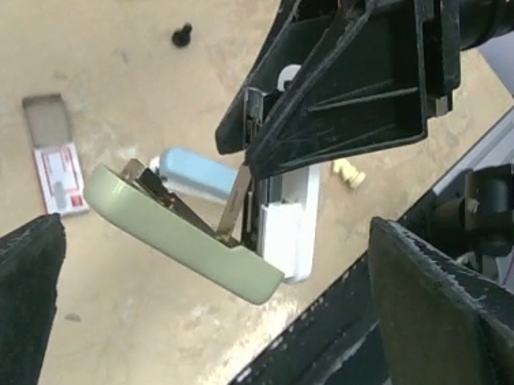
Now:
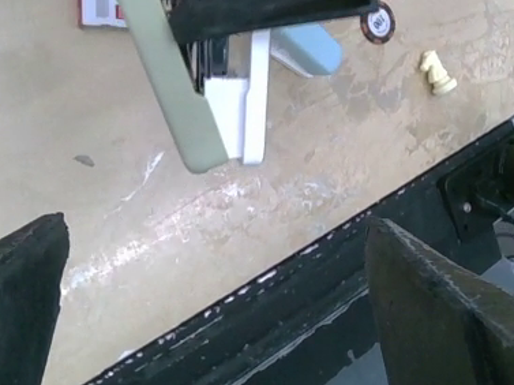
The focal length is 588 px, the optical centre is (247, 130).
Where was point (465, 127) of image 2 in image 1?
[390, 206]
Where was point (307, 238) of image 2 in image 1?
[271, 335]
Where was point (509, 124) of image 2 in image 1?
[431, 193]
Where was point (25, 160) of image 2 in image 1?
hidden
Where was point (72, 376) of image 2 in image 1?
out of view
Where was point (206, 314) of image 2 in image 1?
out of view
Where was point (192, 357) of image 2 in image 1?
out of view
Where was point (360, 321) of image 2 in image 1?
out of view
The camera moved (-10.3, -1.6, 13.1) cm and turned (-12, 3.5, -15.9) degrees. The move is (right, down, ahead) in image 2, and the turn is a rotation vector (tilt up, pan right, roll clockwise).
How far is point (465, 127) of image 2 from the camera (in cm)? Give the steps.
In image 1: (390, 206)
Lens distortion: small
With the camera's turn undone = (390, 206) rotated by (12, -3.5, 15.9) degrees = (343, 114)
Disparity in x = 343 − 465 = -122 px
Pixels from centre = 343 − 247 = 96 px
Depth = (focal length × move right − pixels from centre × move ahead) / disparity = (588 × (-10.3) − 96 × 13.1) / (-122) = (-6056.4 − 1257.6) / (-122) = -7314 / (-122) = 60.0 cm
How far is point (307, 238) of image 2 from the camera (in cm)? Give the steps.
In image 1: (271, 335)
Lens distortion: small
With the camera's turn undone = (271, 335) rotated by (12, -3.5, 15.9) degrees = (197, 200)
Disparity in x = 197 − 307 = -110 px
Pixels from centre = 197 − 247 = -50 px
Depth = (focal length × move right − pixels from centre × move ahead) / disparity = (588 × (-10.3) − (-50) × 13.1) / (-110) = (-6056.4 − (-655)) / (-110) = -5401.4 / (-110) = 49.1 cm
